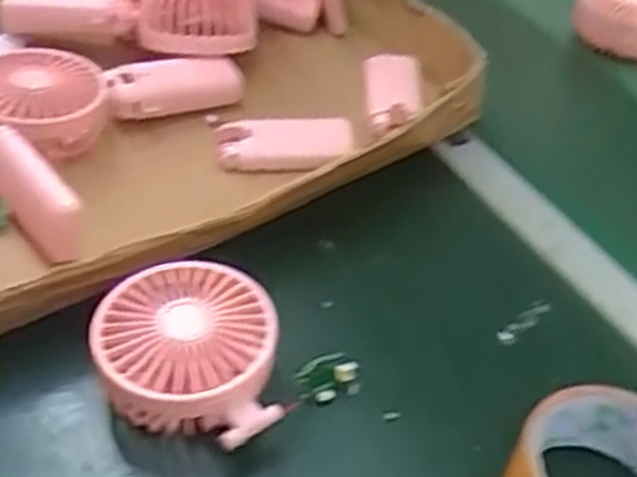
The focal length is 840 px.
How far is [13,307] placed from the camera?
1.441 ft

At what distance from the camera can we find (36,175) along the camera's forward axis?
18.94 inches

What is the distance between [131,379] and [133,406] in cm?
2.3

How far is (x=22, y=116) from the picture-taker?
0.52m

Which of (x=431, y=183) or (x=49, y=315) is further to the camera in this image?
(x=431, y=183)

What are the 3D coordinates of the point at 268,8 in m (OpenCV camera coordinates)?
(-0.040, -0.186, 0.668)

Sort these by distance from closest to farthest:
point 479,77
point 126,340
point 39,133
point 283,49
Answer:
point 126,340 < point 39,133 < point 479,77 < point 283,49

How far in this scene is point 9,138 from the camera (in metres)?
0.49

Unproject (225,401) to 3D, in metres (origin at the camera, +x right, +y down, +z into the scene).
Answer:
(-0.045, 0.079, 0.416)

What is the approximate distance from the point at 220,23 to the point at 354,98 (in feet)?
0.40

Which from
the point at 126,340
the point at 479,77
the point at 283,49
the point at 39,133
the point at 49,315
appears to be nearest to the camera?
the point at 126,340

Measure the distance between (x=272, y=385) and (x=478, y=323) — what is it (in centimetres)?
13.3

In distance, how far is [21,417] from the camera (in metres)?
0.43

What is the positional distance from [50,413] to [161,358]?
0.224 feet

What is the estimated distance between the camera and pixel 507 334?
0.49 metres

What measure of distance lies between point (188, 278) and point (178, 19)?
259 millimetres

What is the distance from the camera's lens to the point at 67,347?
46.1 cm

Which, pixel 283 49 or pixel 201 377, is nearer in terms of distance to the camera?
pixel 201 377

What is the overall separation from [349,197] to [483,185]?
93mm

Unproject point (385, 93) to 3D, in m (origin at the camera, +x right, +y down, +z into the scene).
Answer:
(0.055, -0.119, 0.676)

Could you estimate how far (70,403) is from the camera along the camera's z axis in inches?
17.22

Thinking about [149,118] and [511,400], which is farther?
[149,118]

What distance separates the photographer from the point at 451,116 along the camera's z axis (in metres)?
0.58
